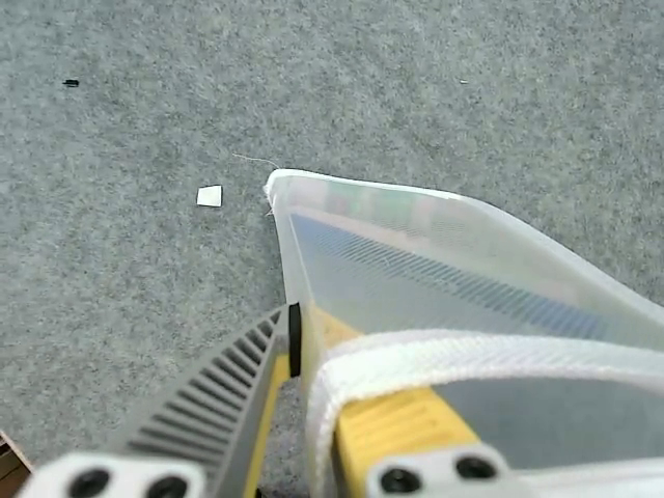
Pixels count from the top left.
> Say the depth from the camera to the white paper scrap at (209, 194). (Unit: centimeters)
It's roughly 28.7 cm from the lens.
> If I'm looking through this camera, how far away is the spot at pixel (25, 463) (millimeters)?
264 mm or so.
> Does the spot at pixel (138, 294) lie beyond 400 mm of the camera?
No.
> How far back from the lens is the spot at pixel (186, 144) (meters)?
0.289 m or so.
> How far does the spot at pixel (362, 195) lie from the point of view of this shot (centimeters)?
Depth: 28.7 cm.
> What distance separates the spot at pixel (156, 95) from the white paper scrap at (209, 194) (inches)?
It's about 2.7 in.
